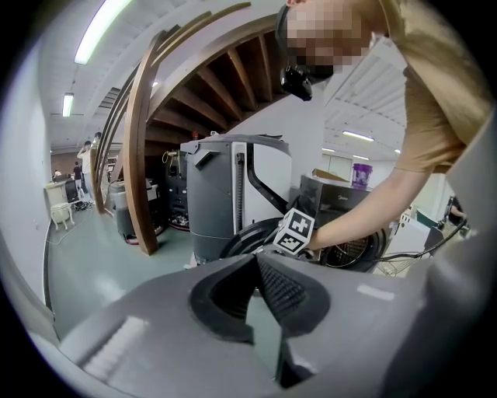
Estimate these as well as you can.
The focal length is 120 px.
how far away is point (206, 267) from the camera in this shot
Answer in a sentence.
Answer:
In this image, the depth of point (206, 267) is roughly 0.08 m.
Which object lies further away from the lens, point (232, 183) or point (217, 107)? Answer in a sentence.
Answer:
In terms of distance to the camera, between point (232, 183) and point (217, 107) the larger belongs to point (217, 107).
Which one is less deep in the scene, point (331, 129) or point (179, 227)? Answer in a sentence.
Answer:
Between point (331, 129) and point (179, 227), the one that comes first in depth is point (179, 227).
Of point (175, 260) and point (200, 133), which lies nearer to the camera? Answer in a sentence.
Answer:
When point (175, 260) and point (200, 133) are compared by distance to the camera, the closer is point (175, 260).
How much is the distance from point (200, 133) to point (206, 267)? Answer in a sentence.
Answer:
A straight line from point (200, 133) to point (206, 267) would be 1.80 m long.
Please estimate how far point (331, 129) lies from point (232, 183). Answer in a sentence.
Answer:
Measured in 3D, the distance from point (331, 129) to point (232, 183) is 4.54 m.
